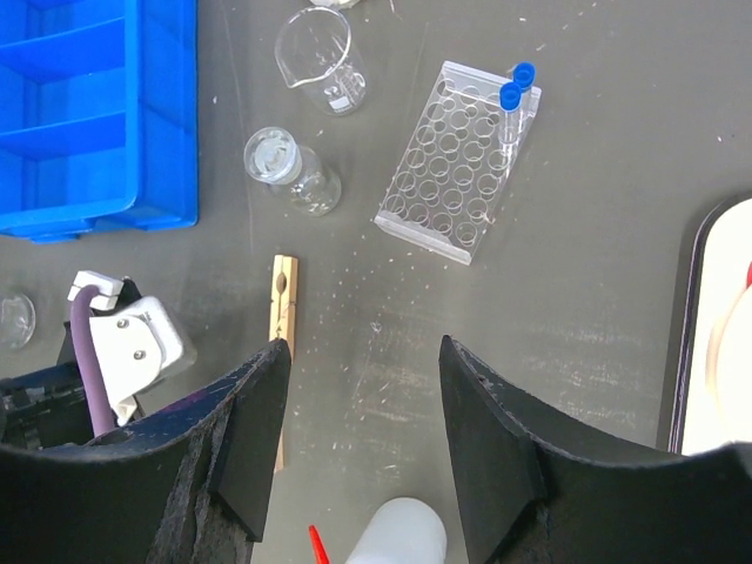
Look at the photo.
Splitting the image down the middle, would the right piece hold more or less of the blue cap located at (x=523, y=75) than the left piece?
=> more
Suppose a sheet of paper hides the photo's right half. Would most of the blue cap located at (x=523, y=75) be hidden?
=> yes
